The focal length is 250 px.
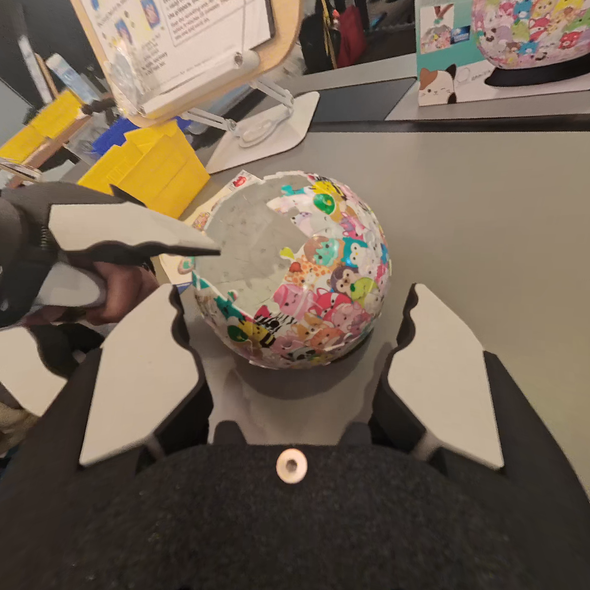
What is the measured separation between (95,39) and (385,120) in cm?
44.6

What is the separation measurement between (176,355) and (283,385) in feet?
0.484

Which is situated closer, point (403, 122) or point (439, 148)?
point (439, 148)

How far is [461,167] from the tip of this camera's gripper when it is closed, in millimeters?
224

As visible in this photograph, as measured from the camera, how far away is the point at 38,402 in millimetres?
120

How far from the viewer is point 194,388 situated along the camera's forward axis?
0.224 ft

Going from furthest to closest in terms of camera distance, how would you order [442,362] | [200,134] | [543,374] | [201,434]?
1. [200,134]
2. [201,434]
3. [543,374]
4. [442,362]

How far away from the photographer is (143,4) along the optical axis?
0.313m

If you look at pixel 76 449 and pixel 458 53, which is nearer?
pixel 76 449

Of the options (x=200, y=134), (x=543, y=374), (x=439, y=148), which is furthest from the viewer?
(x=200, y=134)

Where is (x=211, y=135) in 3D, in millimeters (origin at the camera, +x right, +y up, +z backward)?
(-197, 376, -585)

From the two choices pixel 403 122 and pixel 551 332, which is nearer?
pixel 551 332

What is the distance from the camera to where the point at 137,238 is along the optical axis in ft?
0.428

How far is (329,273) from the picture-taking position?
113 millimetres

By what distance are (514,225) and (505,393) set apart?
0.621 feet

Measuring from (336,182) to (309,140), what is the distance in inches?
12.27

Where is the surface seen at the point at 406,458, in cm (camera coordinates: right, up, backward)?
(2.3, -3.3, -5.0)

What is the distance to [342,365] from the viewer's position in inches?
7.79

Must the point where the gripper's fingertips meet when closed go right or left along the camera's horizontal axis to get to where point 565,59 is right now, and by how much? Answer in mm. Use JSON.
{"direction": "right", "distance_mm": 238}

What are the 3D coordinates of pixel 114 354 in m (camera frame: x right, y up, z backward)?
(-0.057, -0.019, -0.078)

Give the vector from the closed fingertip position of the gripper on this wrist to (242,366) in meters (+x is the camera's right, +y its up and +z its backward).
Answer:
(-0.050, -0.078, -0.094)

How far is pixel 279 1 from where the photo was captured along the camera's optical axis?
0.261m

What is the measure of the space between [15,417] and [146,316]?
286 millimetres

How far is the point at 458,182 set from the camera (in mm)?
236

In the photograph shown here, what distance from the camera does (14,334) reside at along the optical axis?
0.411ft

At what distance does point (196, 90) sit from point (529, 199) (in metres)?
0.392

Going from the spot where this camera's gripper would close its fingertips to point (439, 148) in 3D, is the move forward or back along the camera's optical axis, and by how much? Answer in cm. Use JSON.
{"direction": "forward", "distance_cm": 12.4}
